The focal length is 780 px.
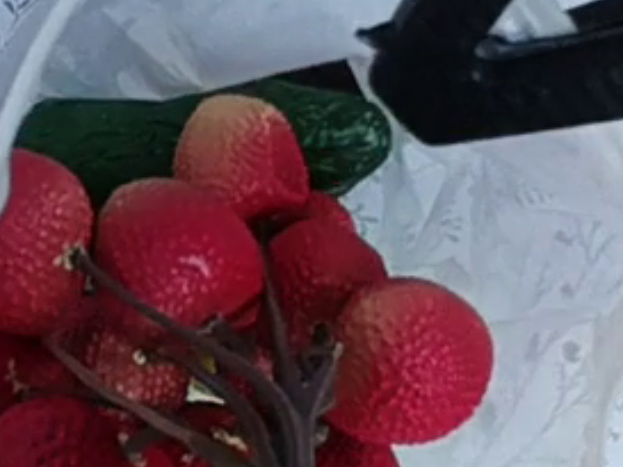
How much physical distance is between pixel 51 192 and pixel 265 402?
67mm

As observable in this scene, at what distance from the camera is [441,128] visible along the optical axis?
0.356ft

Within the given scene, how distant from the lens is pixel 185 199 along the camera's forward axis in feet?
0.518

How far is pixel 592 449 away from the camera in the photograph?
36.3 centimetres

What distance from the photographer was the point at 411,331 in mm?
154

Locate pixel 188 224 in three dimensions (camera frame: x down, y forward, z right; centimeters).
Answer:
(-0.2, 15.4, -2.5)

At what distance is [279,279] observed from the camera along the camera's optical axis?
6.64 inches

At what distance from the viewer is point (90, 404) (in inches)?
5.54

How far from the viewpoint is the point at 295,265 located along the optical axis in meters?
0.171

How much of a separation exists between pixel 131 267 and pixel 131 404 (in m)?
0.027

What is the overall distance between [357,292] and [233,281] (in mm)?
26

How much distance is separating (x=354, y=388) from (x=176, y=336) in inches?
1.55

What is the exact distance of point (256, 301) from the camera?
159 mm

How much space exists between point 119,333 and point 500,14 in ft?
0.314

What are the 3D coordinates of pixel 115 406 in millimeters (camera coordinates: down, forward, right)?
(33, 141, -36)

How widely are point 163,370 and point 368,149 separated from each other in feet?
0.344

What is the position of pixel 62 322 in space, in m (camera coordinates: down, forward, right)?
(0.019, 0.152, -0.050)

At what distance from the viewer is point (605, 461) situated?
0.363 metres
